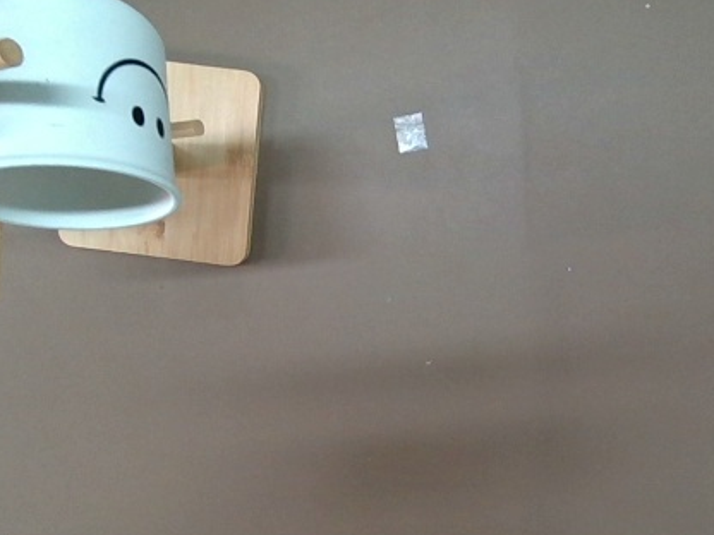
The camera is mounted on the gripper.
In this image, the depth of the point at (632, 508) is roughly 0.551 m.
The z-distance from the camera to the point at (16, 364) is 0.615 m.
The range from the camera to the point at (400, 522) is 0.579 m.
Relative to the camera, the point at (235, 189) sits at a depth of 0.567 m.
The depth of the point at (694, 283) is 0.535 m.
